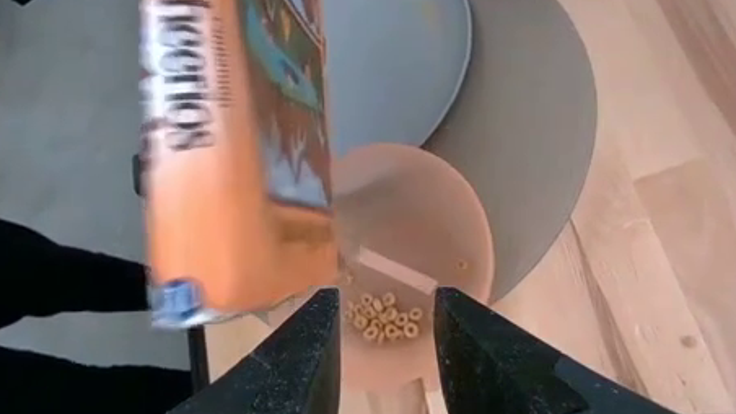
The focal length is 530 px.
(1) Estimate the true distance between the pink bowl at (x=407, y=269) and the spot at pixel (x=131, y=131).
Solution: 171.6 cm
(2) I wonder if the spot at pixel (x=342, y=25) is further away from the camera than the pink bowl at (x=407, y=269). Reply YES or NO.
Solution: YES
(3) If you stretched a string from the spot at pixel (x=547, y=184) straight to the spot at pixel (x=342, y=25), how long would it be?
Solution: 25.1 cm
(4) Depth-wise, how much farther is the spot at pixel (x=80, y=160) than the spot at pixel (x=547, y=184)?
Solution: 151.6 cm
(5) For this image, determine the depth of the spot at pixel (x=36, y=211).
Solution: 193.6 cm
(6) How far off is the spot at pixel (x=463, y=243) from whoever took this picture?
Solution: 37.3 cm
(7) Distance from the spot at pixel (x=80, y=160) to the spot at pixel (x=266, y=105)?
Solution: 201.8 cm
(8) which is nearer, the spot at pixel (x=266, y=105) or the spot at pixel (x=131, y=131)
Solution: the spot at pixel (x=266, y=105)
